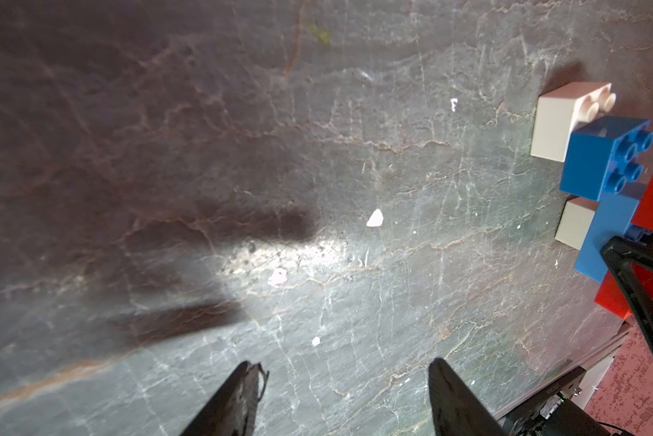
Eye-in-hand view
<question>Work out how far the blue square seen at 606,144 is from the camera's viewpoint. Measure in metres.</question>
<answer>~0.134 meters</answer>
<question>Does the blue square seen at 606,144 stretch wider than 0.02 meters?</question>
<answer>Yes</answer>
